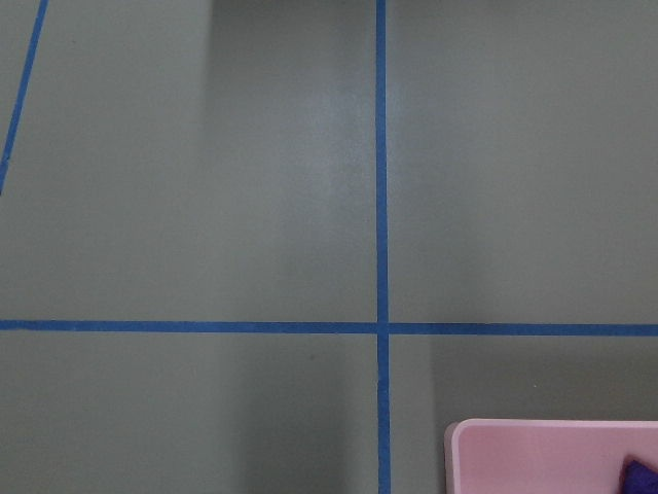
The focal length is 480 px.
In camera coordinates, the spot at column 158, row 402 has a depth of 42.2 cm.
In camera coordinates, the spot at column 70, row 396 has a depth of 42.9 cm.
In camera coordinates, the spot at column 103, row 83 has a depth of 52.6 cm.
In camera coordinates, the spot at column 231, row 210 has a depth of 46.9 cm.
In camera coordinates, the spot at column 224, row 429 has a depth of 41.1 cm.
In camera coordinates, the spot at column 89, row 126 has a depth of 51.2 cm.
